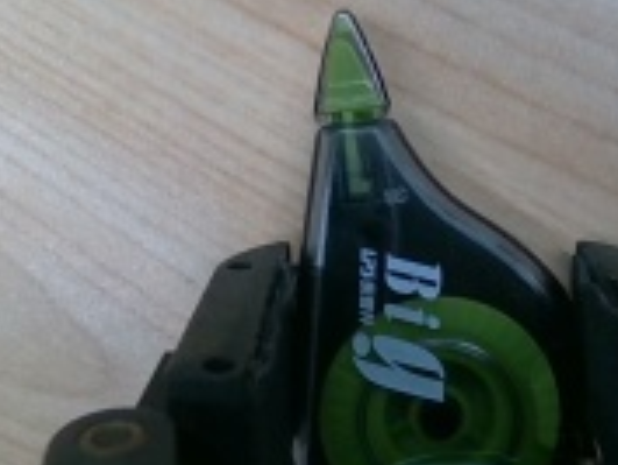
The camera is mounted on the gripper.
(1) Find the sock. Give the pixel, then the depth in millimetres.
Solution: No sock in view, so I can't say.
(2) What distance separates the dark translucent correction tape dispenser @ <424, 407> from the camera?
Solution: Approximately 84 millimetres.
